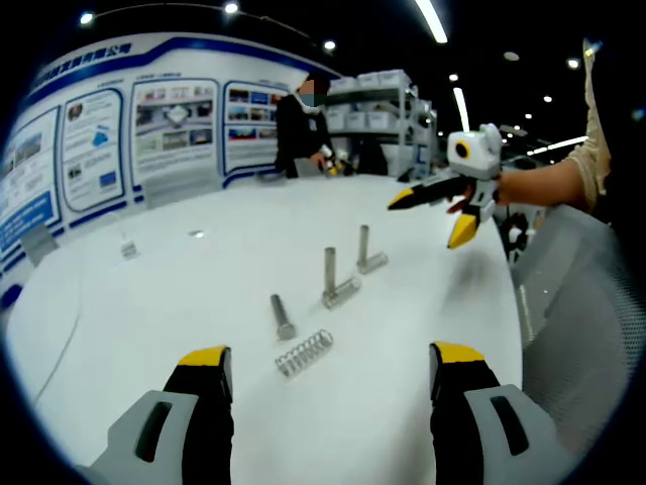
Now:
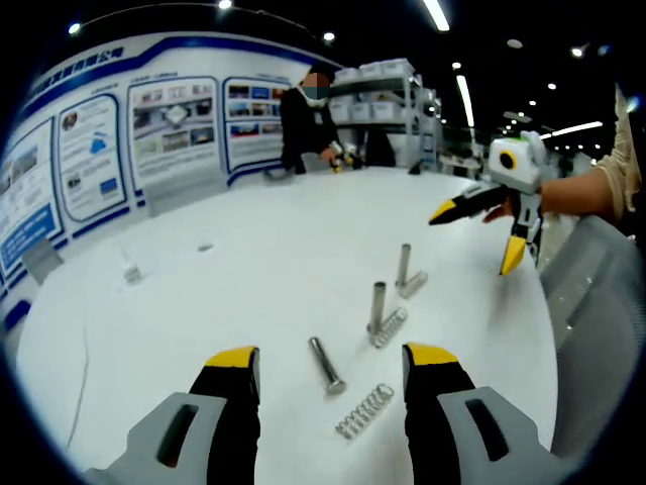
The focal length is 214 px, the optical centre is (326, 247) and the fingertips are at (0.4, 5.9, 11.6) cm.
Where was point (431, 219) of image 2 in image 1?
[390, 205]
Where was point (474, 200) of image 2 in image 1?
[433, 188]
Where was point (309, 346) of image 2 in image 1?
[270, 300]
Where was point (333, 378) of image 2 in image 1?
[284, 322]
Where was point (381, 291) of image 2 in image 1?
[331, 256]
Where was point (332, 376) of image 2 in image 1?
[284, 320]
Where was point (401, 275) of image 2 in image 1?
[361, 255]
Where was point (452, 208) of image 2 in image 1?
[410, 195]
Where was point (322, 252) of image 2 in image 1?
[298, 238]
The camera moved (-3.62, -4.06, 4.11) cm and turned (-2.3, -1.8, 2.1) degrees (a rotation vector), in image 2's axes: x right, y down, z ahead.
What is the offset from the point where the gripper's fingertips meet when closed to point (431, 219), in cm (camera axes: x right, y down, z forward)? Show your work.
Same point in image 1: (390, 205)
Lens distortion: too large to triangulate
Depth by eye ≈ 24.2 cm
Right of the camera ≈ 13.1 cm
Down from the camera ≈ -3.4 cm
From the fingertips = (right, down, depth) - fingertips = (13.1, -3.4, 24.2) - (0.4, 5.9, 11.6) = (12.7, -9.3, 12.6) cm
Between the fingers? no
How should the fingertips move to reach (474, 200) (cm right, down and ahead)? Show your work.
Same point in image 1: (433, 188)
Lens distortion: too large to triangulate
Depth by eye ≈ 22.7 cm
Right of the camera ≈ 19.5 cm
Down from the camera ≈ -6.1 cm
From the fingertips = (right, down, depth) - fingertips = (19.5, -6.1, 22.7) - (0.4, 5.9, 11.6) = (19.1, -12.0, 11.1) cm
Between the fingers? no
